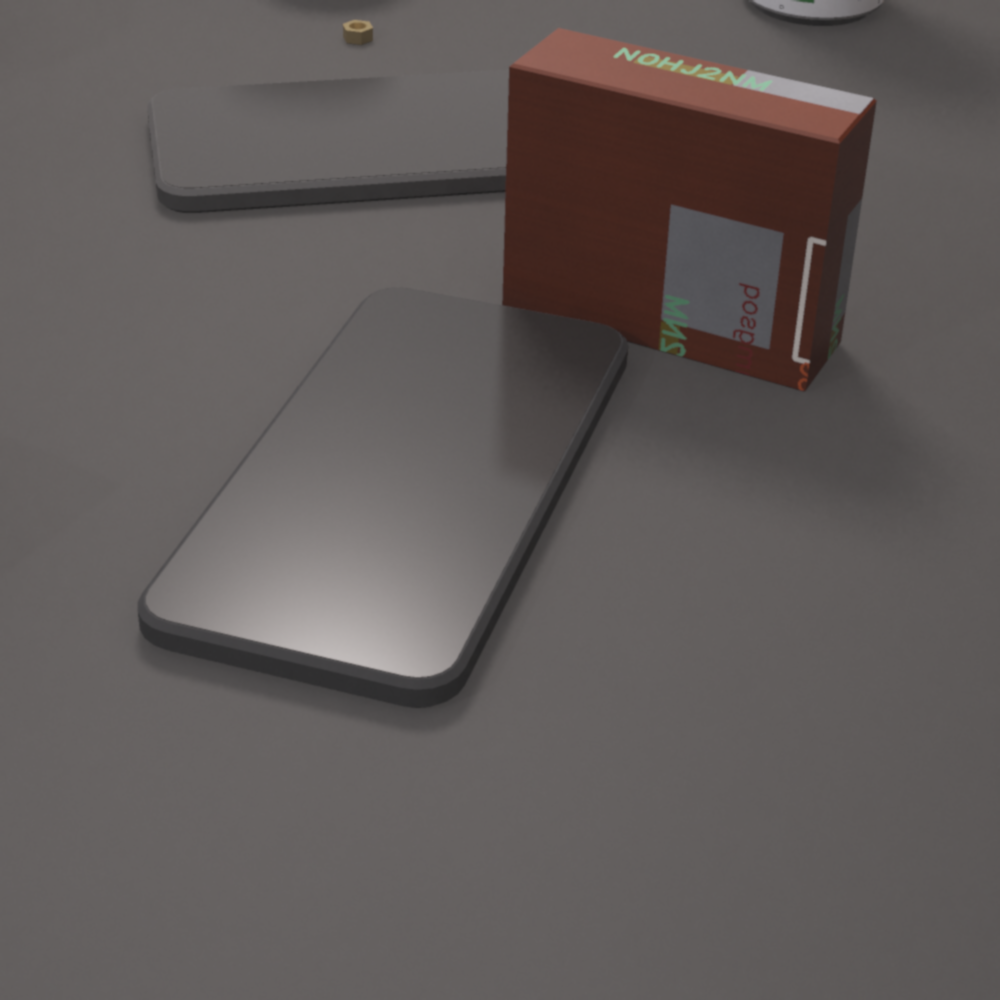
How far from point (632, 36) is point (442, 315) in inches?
8.69

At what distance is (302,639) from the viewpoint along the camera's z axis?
41.7 cm

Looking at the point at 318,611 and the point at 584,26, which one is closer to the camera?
the point at 318,611

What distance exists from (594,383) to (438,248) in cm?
9.4

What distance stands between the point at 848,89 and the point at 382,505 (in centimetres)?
29.6

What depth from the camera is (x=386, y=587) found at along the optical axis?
432 millimetres

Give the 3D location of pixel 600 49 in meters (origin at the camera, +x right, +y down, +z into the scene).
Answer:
(0.026, -0.118, 0.512)

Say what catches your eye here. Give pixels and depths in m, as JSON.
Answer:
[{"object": "phone", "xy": [391, 499], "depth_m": 0.458}]

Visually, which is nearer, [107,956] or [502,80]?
[107,956]

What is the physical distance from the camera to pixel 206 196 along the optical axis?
1.912 ft

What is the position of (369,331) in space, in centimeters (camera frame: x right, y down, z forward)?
(-3.4, -4.5, 51.9)

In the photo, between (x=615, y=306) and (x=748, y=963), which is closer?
(x=748, y=963)

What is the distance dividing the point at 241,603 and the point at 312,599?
0.050ft

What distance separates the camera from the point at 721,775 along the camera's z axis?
0.398 metres

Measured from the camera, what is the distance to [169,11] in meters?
0.711

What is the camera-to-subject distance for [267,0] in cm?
72.2

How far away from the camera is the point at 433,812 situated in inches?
15.27

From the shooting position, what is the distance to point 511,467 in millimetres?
470
